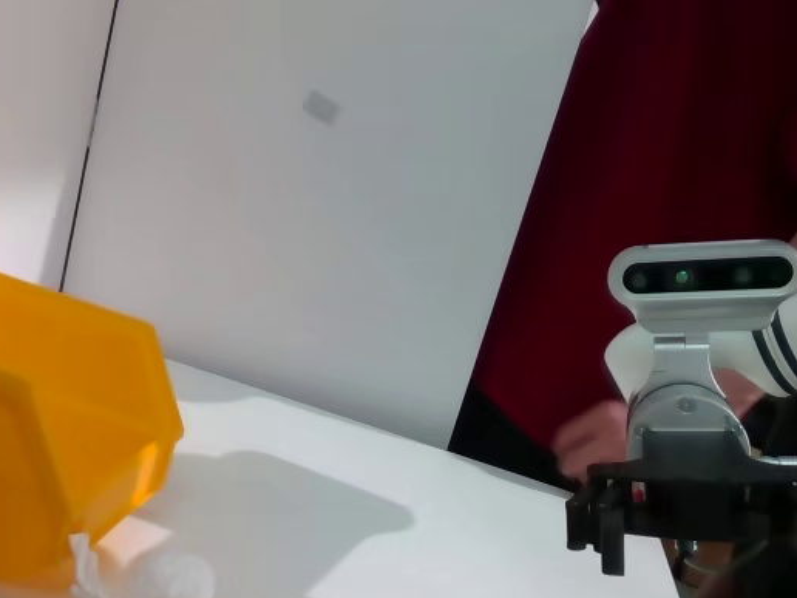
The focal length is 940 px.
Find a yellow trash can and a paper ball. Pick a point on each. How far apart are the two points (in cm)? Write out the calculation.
Yellow trash can: pixel (33, 444), depth ≈ 45.5 cm
Paper ball: pixel (147, 595), depth ≈ 48.1 cm
Gap in the image plane ≈ 9.3 cm
Depth gap = 48.1 - 45.5 = 2.6 cm
Straight-line distance = √(gap in the image plane² + depth gap²) = √(9.3² + 2.6²) = 9.7 cm
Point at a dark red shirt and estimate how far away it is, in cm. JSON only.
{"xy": [711, 198], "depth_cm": 81.1}
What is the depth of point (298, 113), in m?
0.855
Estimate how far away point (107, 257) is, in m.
0.912
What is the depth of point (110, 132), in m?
0.878
